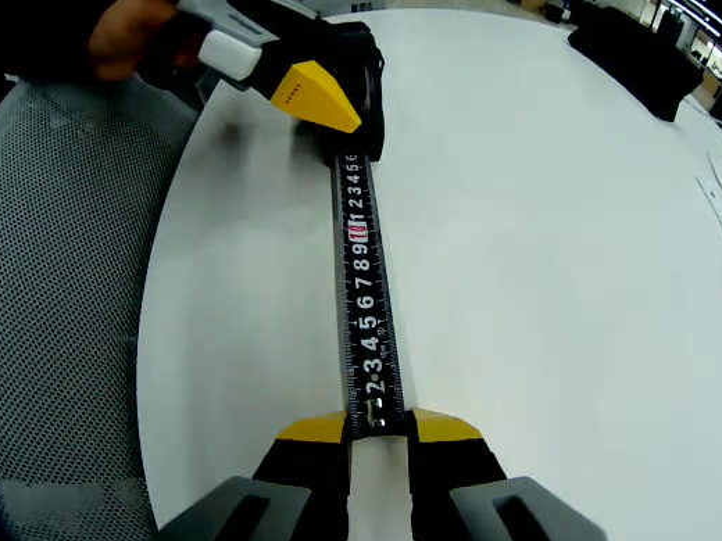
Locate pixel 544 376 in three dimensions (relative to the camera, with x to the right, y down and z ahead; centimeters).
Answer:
(9.1, 5.3, 12.0)

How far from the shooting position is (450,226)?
16.1 centimetres

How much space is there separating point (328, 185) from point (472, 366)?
0.137 meters

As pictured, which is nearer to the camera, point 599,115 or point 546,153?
point 546,153

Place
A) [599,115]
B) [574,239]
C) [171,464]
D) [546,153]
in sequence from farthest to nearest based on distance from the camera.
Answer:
[599,115] > [546,153] > [574,239] > [171,464]

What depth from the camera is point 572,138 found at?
7.44 inches

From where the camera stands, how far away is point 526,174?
0.570 feet

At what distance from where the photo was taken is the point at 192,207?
19.4 centimetres

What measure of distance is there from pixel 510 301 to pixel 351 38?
0.171 metres

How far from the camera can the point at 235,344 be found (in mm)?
145

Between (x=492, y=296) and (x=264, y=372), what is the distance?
0.123 meters

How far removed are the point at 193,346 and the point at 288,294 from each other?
0.066 meters

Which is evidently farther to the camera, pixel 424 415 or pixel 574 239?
pixel 574 239

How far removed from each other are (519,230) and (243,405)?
181 mm

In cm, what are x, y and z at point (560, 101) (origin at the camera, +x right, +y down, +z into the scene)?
(20.2, -17.5, 21.4)

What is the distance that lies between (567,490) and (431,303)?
13.0cm

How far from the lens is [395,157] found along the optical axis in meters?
0.189

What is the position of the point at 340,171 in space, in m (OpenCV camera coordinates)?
(-0.013, -0.061, 0.174)

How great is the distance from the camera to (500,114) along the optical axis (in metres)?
0.205

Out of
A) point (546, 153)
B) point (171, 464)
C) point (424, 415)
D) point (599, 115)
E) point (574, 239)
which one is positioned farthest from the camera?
point (599, 115)

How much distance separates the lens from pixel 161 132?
0.747 feet

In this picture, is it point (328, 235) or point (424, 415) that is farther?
point (328, 235)

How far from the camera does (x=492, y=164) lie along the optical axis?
0.590 feet
